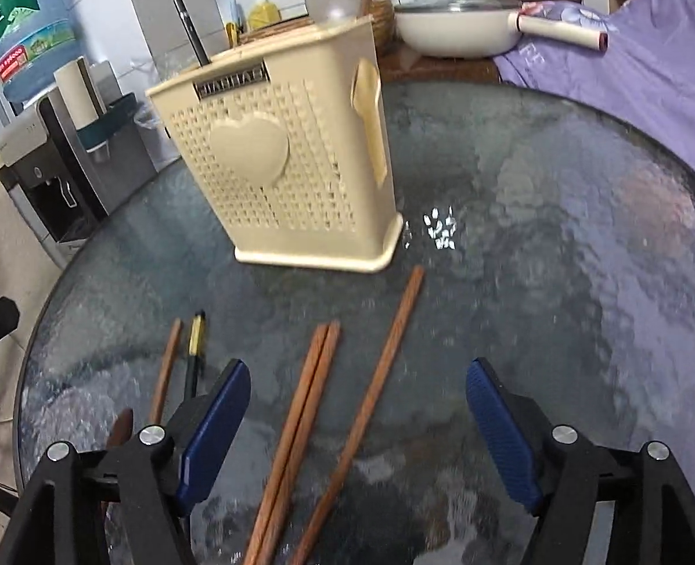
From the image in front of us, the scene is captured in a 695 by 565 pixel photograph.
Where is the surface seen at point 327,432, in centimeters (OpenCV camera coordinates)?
(-1.0, 7.8, 17.3)

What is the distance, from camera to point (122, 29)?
2.021 feet

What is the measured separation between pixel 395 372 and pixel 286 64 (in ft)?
0.55

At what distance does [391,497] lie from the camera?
0.468 ft

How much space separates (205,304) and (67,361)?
16.6cm

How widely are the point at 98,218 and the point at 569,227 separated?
1.00m

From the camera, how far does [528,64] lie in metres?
0.53

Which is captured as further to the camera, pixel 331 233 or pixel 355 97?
pixel 331 233

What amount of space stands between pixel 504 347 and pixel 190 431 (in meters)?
0.16

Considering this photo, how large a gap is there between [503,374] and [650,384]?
0.09 meters

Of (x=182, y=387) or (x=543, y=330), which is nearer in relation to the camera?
(x=543, y=330)

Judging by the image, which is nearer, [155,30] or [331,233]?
[331,233]

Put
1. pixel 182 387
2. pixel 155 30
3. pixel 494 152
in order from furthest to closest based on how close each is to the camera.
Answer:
1. pixel 155 30
2. pixel 494 152
3. pixel 182 387

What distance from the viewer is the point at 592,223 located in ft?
0.74

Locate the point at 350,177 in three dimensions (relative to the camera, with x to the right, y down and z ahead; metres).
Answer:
(0.001, -0.059, 0.194)

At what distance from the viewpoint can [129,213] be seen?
0.44 m

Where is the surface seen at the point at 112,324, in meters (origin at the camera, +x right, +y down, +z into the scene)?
(-0.216, 0.041, 0.276)

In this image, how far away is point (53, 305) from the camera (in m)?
0.33

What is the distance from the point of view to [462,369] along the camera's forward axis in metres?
0.18

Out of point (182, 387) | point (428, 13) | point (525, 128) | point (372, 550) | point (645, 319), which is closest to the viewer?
point (372, 550)

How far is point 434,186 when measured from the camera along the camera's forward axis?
0.30m

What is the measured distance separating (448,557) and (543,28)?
0.75 m

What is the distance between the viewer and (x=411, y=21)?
0.56 m
